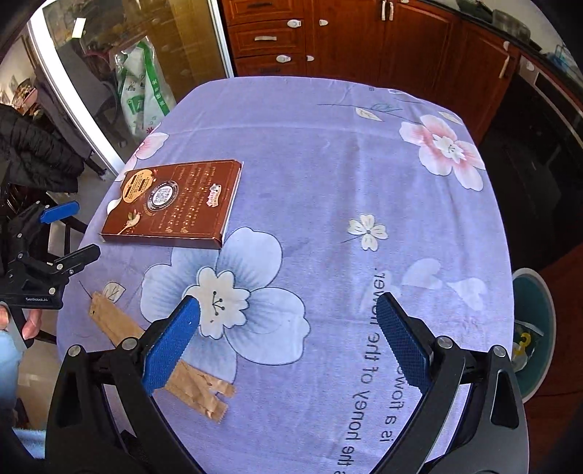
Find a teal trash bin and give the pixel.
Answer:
(531,328)

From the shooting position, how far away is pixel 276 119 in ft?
0.990

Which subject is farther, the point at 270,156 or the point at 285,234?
the point at 270,156

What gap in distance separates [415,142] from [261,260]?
267mm

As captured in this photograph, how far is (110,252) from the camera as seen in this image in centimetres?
21.8

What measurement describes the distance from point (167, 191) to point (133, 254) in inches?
3.33

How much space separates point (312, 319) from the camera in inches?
6.86

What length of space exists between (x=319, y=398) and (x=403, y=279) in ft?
0.417

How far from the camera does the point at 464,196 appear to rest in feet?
0.721

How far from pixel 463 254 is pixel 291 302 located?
0.190m

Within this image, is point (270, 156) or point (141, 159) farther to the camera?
point (141, 159)

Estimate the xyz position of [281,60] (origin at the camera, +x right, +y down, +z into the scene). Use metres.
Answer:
(-0.040, -0.958, 0.960)

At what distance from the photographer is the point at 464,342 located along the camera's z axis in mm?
146

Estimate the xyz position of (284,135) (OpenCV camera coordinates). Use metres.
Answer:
(-0.006, -0.134, 0.281)

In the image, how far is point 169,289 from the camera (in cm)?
19.3

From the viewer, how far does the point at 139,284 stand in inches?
7.73

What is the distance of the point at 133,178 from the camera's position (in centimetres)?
24.1

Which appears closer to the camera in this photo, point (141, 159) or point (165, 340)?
point (165, 340)
